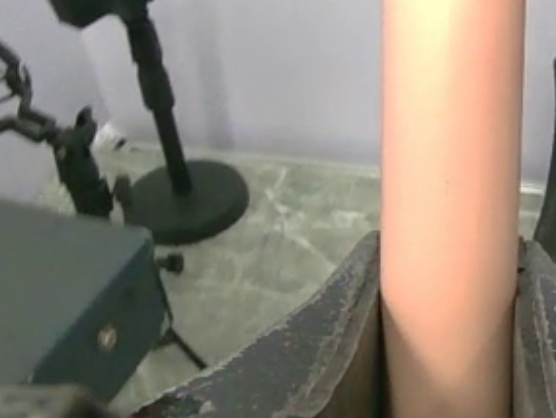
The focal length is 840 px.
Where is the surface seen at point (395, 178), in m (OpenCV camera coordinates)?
(0.016, -0.004, 0.111)

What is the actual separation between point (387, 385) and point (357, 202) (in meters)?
0.678

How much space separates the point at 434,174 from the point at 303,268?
2.055 ft

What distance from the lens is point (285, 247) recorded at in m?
0.756

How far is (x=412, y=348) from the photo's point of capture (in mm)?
113

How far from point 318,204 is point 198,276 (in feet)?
0.420

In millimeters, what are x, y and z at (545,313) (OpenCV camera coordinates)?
(32, 13, 99)

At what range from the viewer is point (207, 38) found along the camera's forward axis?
33.63 inches

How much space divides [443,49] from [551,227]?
1.151 ft

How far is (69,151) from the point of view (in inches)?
22.19

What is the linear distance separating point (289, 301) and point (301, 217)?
0.104m

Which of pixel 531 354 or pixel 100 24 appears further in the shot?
pixel 100 24

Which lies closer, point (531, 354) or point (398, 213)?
point (531, 354)

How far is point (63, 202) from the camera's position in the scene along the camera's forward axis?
0.848 m

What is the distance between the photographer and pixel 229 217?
2.585ft

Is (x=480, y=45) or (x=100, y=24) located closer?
(x=480, y=45)

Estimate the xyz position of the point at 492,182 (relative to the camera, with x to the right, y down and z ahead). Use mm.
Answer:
(28, -3, 108)

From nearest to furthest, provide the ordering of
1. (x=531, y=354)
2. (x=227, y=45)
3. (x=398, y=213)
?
(x=531, y=354) → (x=398, y=213) → (x=227, y=45)

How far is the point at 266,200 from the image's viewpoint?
0.812 meters

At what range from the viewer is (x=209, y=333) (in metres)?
0.694

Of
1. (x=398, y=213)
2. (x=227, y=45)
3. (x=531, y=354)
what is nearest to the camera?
(x=531, y=354)

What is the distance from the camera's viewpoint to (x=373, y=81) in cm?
81.7

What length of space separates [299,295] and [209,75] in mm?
281
